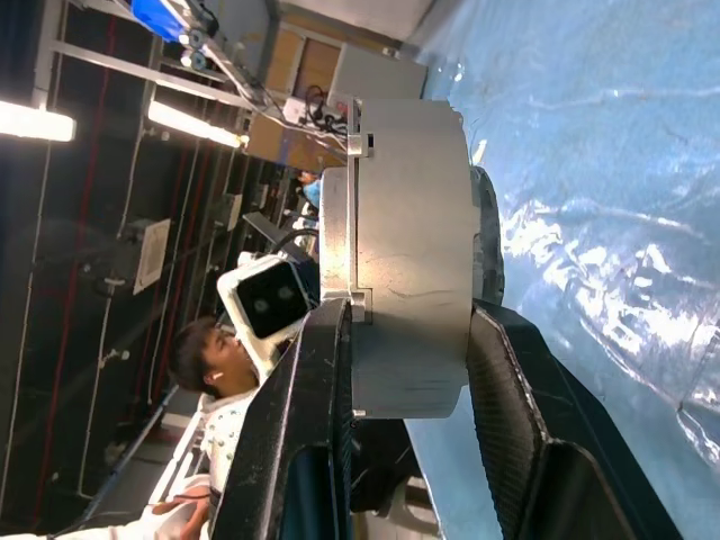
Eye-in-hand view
[request] Measure the straight-line distance from point (572, 286) to point (703, 388). (Unit: cm) Round it.
[reply] 9
[request] depth of point (433, 343)
(Unit: cm) Round it.
[reply] 9
[request] From where this photo was taken, how far away is point (673, 446), in cm? Round it.
[reply] 16
[request] How much further away from here is point (492, 224) than point (648, 483), in cm? Round it.
[reply] 5
[request] Give an estimate of the distance between point (492, 224) and point (433, 343). (Unit: cm) Round it.
[reply] 4
[request] Work out how far point (703, 388) is from the camera's viewpoint. (Unit: cm) Round it.
[reply] 15
[request] Straight-line distance, point (566, 261) to point (673, 446), in cm? Round it.
[reply] 11
